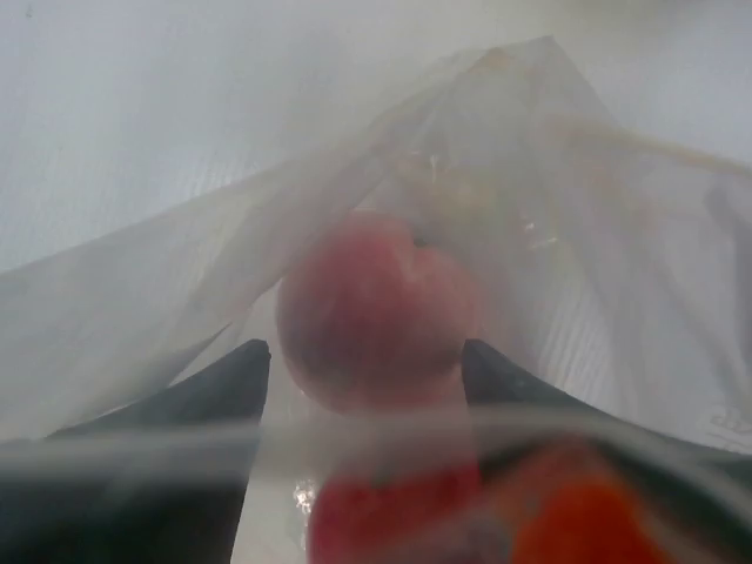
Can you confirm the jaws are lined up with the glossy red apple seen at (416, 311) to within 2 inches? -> Yes.
